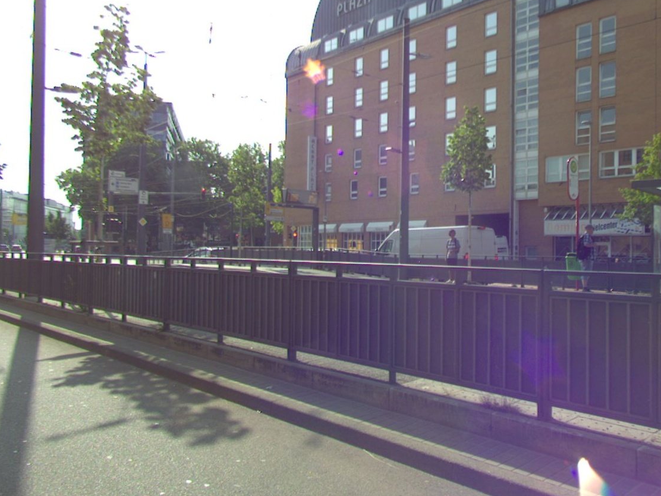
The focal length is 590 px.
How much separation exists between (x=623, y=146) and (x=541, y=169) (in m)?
5.80

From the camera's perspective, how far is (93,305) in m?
10.1

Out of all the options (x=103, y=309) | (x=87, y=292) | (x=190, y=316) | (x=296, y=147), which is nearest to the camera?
(x=190, y=316)

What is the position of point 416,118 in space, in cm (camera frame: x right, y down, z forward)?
(717, -1041, 4826)

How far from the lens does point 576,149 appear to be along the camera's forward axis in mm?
36892

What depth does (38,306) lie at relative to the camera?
12110 millimetres

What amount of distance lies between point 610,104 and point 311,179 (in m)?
30.5

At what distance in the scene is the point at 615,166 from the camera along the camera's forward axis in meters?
35.0

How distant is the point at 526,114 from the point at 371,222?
57.0 ft

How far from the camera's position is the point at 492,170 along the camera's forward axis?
17.9m

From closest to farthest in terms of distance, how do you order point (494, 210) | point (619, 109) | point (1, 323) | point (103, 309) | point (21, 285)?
point (103, 309)
point (1, 323)
point (21, 285)
point (619, 109)
point (494, 210)

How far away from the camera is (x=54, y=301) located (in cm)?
1175

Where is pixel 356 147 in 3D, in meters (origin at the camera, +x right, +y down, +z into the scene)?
(2.57, -8.92, 54.17)

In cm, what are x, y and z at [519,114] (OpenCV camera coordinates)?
(1341, -916, 4050)

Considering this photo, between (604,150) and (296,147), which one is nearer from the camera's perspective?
(604,150)

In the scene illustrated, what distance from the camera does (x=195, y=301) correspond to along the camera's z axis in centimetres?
747

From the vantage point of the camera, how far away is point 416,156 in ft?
158

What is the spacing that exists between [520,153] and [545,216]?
4.88m

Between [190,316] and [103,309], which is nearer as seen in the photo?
[190,316]

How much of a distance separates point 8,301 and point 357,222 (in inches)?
1633

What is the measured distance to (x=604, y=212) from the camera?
3541cm

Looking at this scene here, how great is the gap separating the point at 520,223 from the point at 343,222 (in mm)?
18968

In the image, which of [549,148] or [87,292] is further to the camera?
[549,148]
